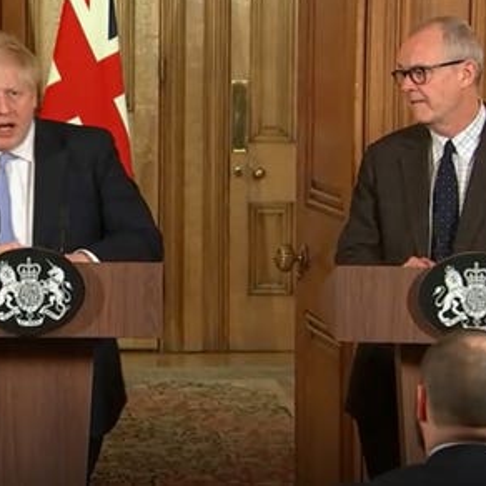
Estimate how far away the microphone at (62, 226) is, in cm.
433.2
